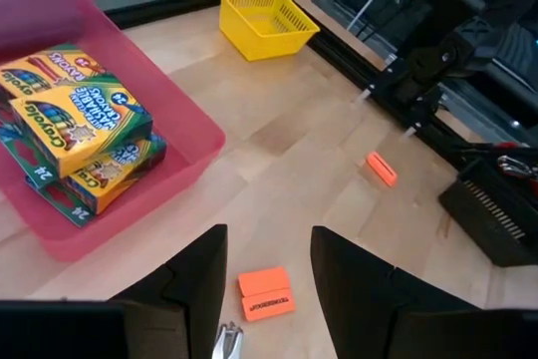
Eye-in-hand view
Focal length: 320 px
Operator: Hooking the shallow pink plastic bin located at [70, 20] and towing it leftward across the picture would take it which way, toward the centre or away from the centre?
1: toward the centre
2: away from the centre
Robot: 2
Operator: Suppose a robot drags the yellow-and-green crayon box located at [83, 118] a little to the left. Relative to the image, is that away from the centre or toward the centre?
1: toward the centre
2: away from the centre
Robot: 2
